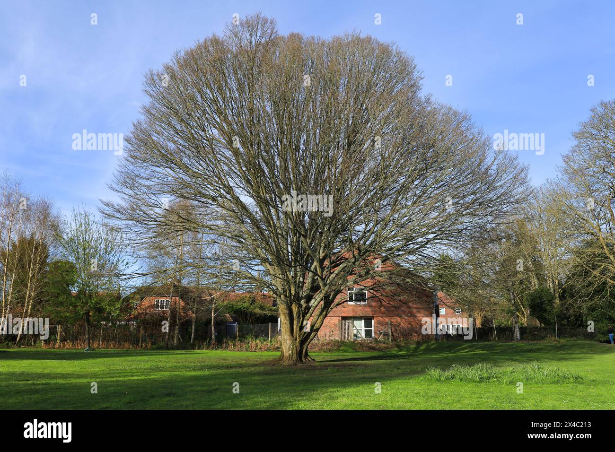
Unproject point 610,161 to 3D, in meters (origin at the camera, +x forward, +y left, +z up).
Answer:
(31.59, -21.13, 4.47)

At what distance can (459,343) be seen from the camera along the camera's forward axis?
34.7 m

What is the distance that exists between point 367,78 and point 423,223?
5.56m

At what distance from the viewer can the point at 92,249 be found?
28828 mm

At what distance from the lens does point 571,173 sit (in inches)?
1318

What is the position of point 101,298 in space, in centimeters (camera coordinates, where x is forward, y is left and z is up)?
(2858, 1296, -458)

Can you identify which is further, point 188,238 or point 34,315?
point 34,315

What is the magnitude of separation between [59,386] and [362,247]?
10583 millimetres

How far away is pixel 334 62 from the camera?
51.9 ft

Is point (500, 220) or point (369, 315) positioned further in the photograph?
point (369, 315)

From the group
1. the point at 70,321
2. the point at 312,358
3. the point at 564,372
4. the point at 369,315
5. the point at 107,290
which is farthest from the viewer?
the point at 369,315

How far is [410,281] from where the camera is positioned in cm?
1650

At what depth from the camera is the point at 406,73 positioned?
16.9m

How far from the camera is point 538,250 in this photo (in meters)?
40.0

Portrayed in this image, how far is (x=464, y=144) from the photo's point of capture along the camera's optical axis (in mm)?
16234

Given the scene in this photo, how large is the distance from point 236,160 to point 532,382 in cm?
1163

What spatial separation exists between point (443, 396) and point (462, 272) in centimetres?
791

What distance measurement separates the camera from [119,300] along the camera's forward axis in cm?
2919

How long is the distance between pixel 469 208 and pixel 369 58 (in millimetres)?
6480

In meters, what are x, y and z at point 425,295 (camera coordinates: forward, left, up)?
(22.34, -5.82, -3.44)

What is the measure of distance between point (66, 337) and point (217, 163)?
2353 cm

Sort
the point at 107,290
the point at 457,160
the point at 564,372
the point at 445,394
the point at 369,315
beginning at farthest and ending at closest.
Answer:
the point at 369,315 → the point at 107,290 → the point at 457,160 → the point at 564,372 → the point at 445,394
